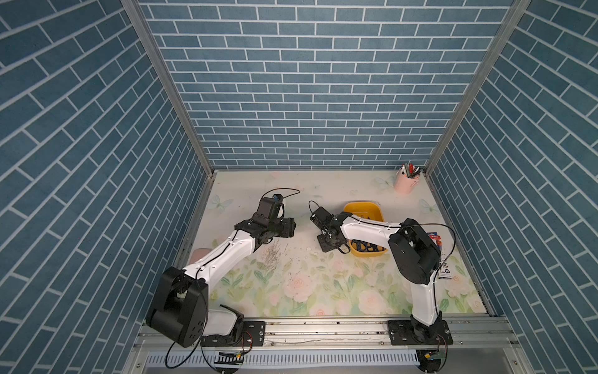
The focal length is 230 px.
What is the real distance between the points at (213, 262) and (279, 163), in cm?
81.5
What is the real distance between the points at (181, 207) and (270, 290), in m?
0.536
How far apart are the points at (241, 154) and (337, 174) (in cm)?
51.6
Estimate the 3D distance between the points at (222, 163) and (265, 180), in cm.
26.4
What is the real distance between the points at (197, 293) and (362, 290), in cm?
61.3
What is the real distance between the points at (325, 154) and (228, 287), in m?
0.746
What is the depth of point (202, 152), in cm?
115.1
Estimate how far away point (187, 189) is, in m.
1.050
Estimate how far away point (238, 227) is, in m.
0.611
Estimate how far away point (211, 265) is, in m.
0.478
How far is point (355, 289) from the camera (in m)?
0.852
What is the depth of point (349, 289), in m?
0.848
